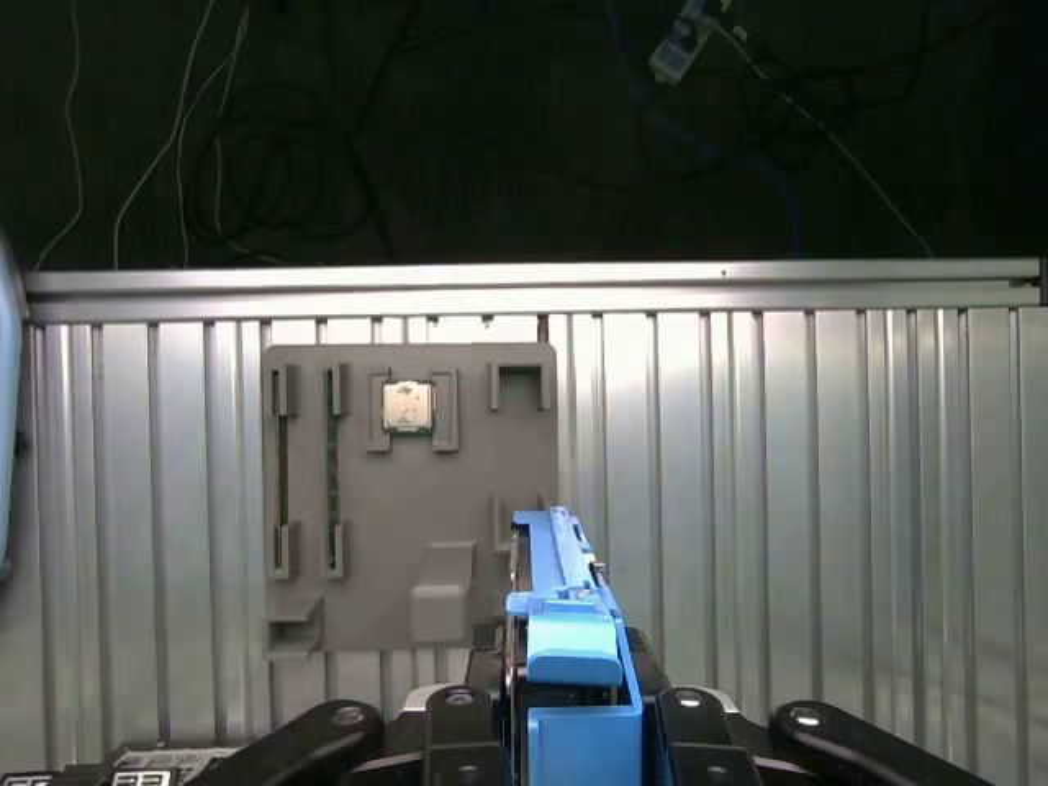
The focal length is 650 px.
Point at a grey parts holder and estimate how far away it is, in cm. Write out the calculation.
Position in the image: (405, 451)
Edges: (266, 501), (558, 498)
Size in the image = sqrt((558 - 266)^2 + (501 - 498)^2) = 292 px
Real size ≈ 20.4 cm
Depth = focal length * real size / size in the image = 650 * 20.4 / 292 = 45.4 cm
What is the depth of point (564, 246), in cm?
130.5
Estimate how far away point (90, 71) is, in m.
1.288
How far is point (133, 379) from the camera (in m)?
0.457
